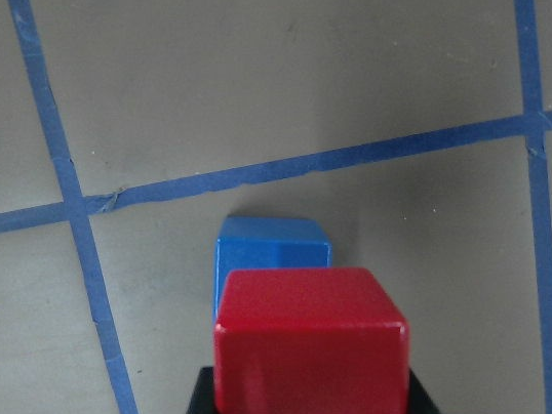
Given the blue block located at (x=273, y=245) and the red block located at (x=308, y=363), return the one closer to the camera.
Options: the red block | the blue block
the red block
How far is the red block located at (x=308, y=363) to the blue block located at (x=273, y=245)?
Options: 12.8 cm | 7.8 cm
7.8 cm
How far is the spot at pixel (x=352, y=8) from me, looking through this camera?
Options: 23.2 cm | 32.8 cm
23.2 cm
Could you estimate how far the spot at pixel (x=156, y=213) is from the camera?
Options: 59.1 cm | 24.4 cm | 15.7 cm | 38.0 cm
24.4 cm
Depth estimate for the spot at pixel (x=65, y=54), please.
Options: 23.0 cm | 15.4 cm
23.0 cm
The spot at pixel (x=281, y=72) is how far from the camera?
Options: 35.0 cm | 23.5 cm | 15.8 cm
23.5 cm
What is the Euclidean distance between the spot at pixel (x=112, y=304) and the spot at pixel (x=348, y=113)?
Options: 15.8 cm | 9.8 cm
15.8 cm
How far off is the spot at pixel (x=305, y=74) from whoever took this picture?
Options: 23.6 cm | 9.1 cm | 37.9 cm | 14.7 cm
23.6 cm
